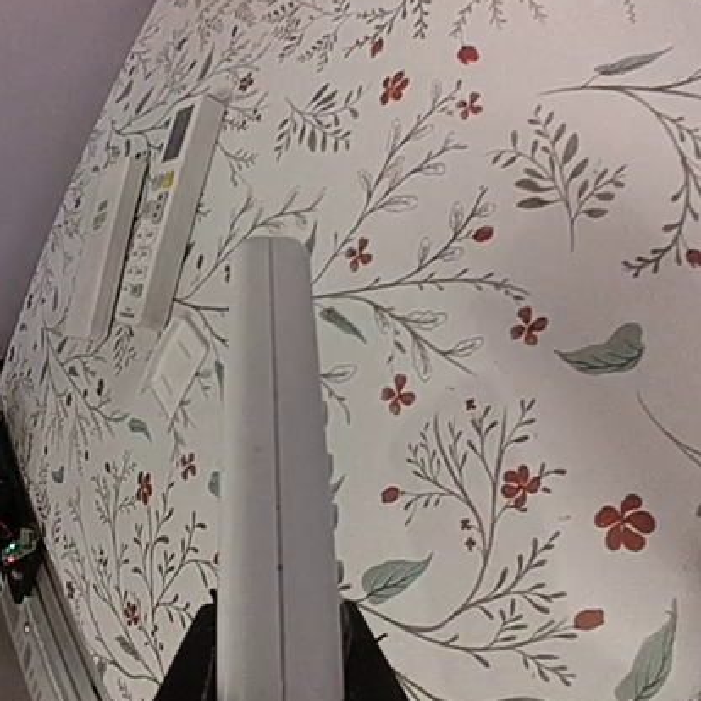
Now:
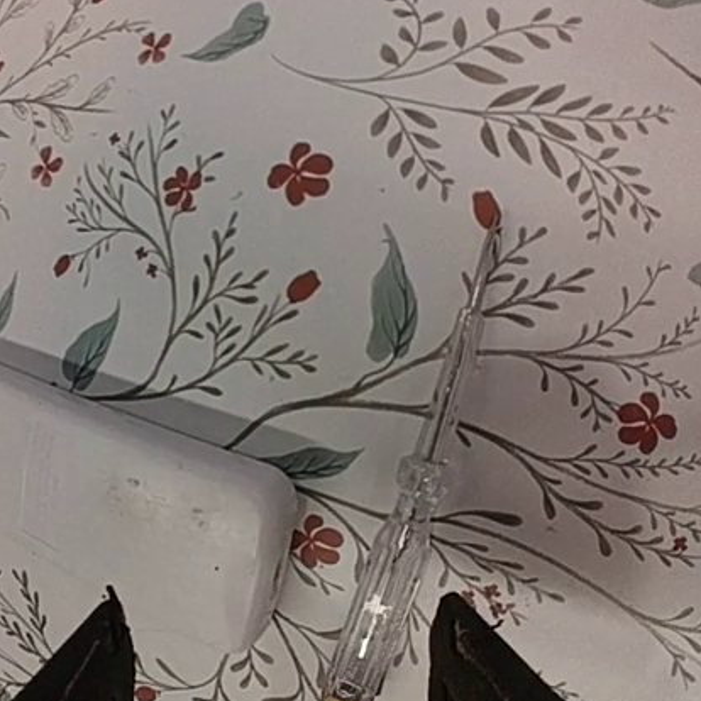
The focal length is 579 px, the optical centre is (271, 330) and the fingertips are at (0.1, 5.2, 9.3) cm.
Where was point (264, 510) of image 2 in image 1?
out of view
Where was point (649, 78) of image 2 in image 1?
out of view
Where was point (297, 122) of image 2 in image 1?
[639, 473]
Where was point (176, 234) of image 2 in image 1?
[502, 525]
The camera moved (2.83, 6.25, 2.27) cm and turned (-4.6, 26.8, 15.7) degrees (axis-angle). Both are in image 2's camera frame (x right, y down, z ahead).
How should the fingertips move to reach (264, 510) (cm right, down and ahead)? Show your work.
In image 1: out of view, so can't triangulate
Depth by eye ≈ 13.1 cm
Right of the camera = (x - centre x) * depth / focal length = (264 - 271) * 13.1 / 579 = -0.2 cm
Down from the camera = (y - centre y) * depth / focal length = (510 - 330) * 13.1 / 579 = 4.1 cm
From the fingertips = (right, down, depth) - fingertips = (-0.2, 4.1, 13.1) - (0.1, 5.2, 9.3) = (-0.3, -1.1, 3.8) cm
If I closed now, would that point be between the fingertips? no
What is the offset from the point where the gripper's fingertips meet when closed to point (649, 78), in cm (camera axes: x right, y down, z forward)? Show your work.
In image 1: out of view, so can't triangulate
Depth by eye ≈ 10.9 cm
Right of the camera ≈ 9.0 cm
Down from the camera ≈ -6.0 cm
From the fingertips = (right, down, depth) - fingertips = (9.0, -6.0, 10.9) - (0.1, 5.2, 9.3) = (8.9, -11.2, 1.6) cm
If I closed now, would that point be between the fingertips? no
